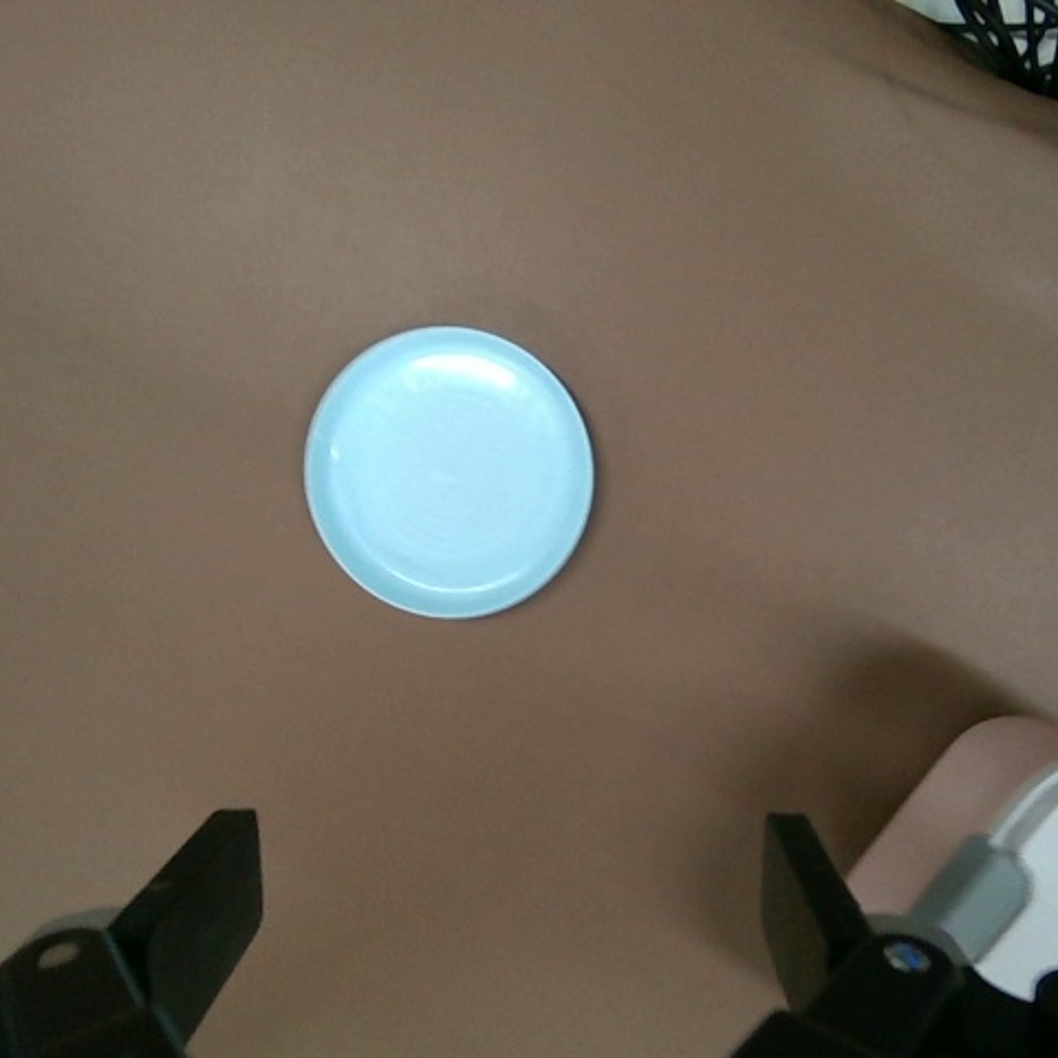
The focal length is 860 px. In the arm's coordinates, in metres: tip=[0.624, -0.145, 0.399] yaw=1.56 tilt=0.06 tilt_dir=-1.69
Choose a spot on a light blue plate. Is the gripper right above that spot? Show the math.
Light blue plate: pixel (448, 461)
Spot straight below the gripper: (586, 582)
Gap right in the picture ≈ -0.088 m
Gap up in the picture ≈ 0.081 m
Picture right, in the arm's axes = (cos(yaw), sin(yaw)) = (cos(1.56), sin(1.56)) = (0.011, 1.000)
Picture up, in the arm's axes = (-sin(yaw), cos(yaw)) = (-1.000, 0.011)
Move = gap right * picture right + gap up * picture up = -0.088 * (0.011, 1.000) + 0.081 * (-1.000, 0.011) = (-0.082, -0.087) m
Goal = tip + move = (0.624, -0.145) + (-0.082, -0.087) = (0.542, -0.232) m
Length of the move = sqrt((-0.082)^2 + (-0.087)^2) = 0.120 m
Lined up (within 0.02 m)? 0.120 >= 0.02, so no
